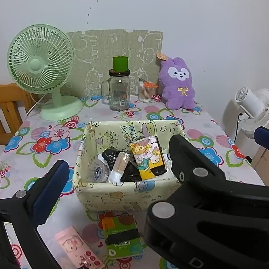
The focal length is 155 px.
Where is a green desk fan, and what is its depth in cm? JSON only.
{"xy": [41, 67], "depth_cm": 35.8}
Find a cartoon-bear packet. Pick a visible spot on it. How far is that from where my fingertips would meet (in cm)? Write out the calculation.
Where the fingertips would meet: at (130, 158), depth ≈ 13.1 cm
Cartoon-bear packet: at (148, 156), depth ≈ 27.3 cm
Ahead = object depth - fingertip depth = 27.3 - 13.1 = 14.2 cm
Right of the fingertips ≈ 3.2 cm
Down from the fingertips ≈ 3.5 cm
Distance = √(ahead² + right² + down²) = √(14.2² + 3.2² + 3.5²) = 15.0 cm
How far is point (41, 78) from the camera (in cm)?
38.0
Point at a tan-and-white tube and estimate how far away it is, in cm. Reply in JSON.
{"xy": [118, 165], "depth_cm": 26.7}
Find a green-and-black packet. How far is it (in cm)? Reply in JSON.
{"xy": [121, 236], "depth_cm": 18.6}
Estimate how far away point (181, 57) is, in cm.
62.8
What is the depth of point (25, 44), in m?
0.32
